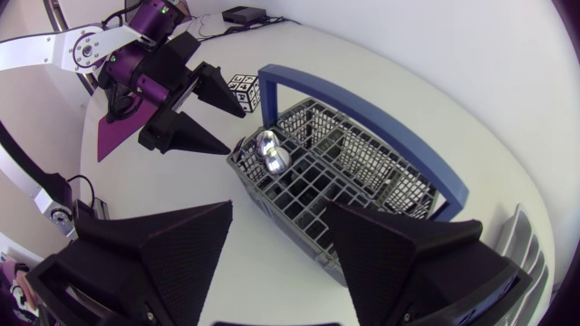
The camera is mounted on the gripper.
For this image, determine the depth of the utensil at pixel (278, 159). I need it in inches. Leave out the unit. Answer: 8.7
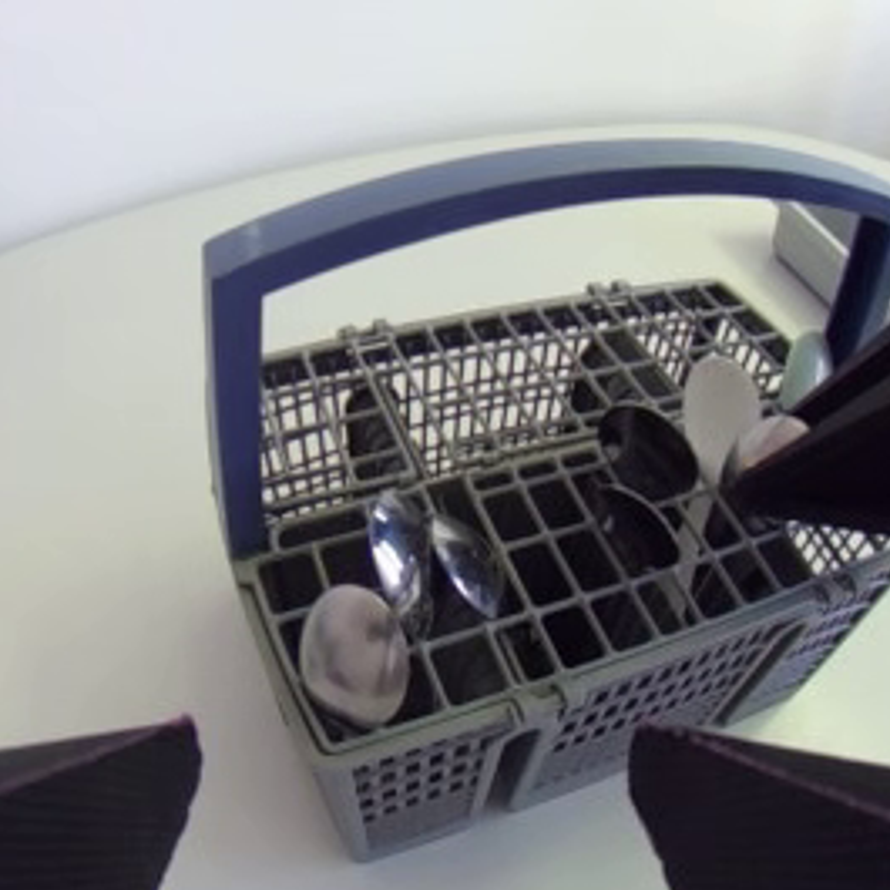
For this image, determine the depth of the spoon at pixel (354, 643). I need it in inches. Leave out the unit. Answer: 6.7
